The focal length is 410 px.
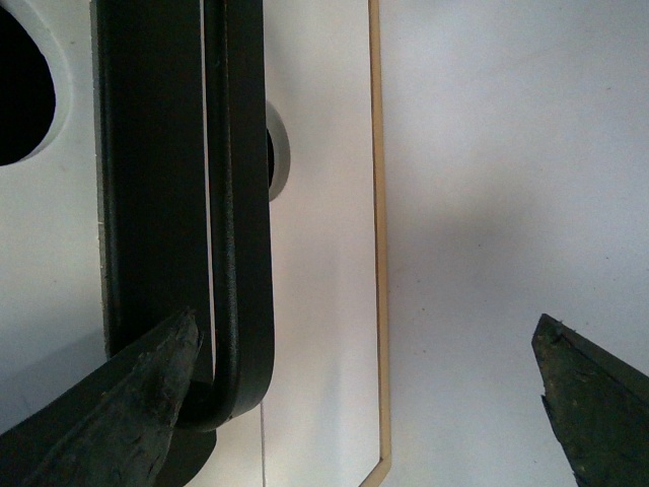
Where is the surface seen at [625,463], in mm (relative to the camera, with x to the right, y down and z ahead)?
(54, 39, 72)

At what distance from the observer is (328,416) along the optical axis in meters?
0.180

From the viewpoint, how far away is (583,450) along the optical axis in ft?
0.270

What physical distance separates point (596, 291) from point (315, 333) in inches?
5.16

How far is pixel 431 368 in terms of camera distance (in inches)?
8.99

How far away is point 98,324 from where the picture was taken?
3.66 inches

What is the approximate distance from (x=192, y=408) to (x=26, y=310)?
0.129 feet

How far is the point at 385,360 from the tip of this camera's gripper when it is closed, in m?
0.145

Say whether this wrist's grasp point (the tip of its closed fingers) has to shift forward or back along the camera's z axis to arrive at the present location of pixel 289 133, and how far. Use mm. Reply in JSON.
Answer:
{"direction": "forward", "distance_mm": 57}

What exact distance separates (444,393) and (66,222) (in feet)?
0.666

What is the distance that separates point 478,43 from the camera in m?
0.209

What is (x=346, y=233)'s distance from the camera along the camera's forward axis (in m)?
0.198

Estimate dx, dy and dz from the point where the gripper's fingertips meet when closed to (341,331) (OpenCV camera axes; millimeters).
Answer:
(-2, 21, 90)

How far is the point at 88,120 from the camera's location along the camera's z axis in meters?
0.093

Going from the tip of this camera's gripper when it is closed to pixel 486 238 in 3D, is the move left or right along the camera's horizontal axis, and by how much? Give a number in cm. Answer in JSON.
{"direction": "right", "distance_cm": 7.4}

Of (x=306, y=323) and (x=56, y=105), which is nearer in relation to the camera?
(x=56, y=105)

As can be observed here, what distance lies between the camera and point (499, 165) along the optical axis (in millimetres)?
206

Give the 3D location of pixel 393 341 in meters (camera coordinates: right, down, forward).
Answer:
(0.041, 0.055, 0.240)

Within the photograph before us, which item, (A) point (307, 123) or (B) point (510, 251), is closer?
(A) point (307, 123)

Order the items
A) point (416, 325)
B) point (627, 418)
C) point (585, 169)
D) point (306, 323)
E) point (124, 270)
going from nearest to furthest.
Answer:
point (627, 418) < point (124, 270) < point (306, 323) < point (585, 169) < point (416, 325)

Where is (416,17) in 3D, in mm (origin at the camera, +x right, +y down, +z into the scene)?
(52, -130, 226)

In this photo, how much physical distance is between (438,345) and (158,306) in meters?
0.173

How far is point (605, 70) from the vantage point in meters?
0.181

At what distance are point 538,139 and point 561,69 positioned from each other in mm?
33

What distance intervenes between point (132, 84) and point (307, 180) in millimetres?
86

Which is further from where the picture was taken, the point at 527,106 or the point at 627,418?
the point at 527,106

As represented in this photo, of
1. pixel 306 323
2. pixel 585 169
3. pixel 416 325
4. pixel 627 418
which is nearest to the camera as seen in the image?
pixel 627 418
